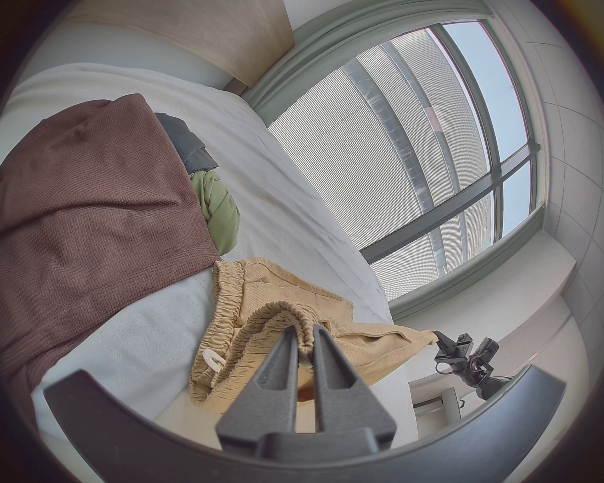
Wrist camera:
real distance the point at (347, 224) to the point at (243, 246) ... 122 cm
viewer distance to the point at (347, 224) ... 138 cm
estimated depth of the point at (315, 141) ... 101 cm
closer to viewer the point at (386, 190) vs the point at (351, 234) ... The point at (386, 190)
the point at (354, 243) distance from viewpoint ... 149 cm
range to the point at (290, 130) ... 97 cm
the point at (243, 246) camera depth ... 27 cm
